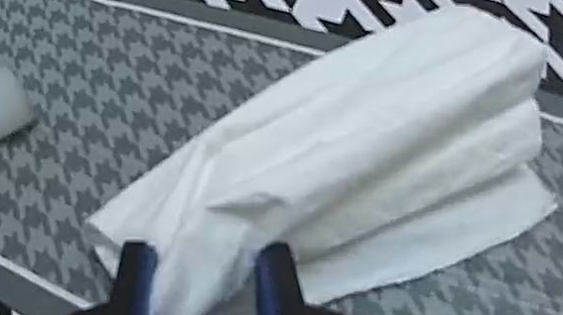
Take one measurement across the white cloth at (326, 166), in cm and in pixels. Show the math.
Real span ~ 5.5 cm
Opposite edges: (290, 74), (373, 286)
Span in pixels = sqrt((373 - 290)**2 + (286 - 74)**2) = 228 px
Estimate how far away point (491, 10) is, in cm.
19.8
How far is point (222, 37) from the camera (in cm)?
20.3
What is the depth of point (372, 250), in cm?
13.9
